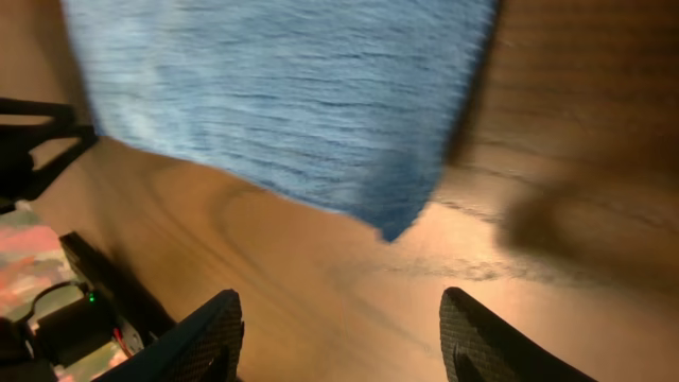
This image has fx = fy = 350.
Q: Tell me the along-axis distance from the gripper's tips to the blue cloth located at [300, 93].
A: Around 5.4 cm to go.
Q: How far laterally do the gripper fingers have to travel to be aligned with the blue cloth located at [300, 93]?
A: That's 1.3 cm left.
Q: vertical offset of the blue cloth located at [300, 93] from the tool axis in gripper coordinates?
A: Shift 5.1 cm up.
